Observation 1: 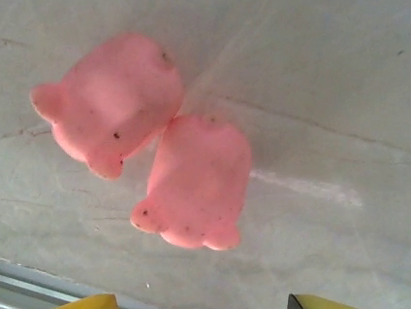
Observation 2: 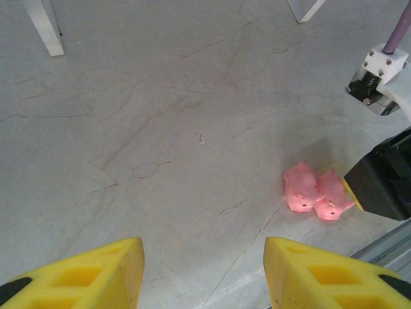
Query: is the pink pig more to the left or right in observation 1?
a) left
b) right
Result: a) left
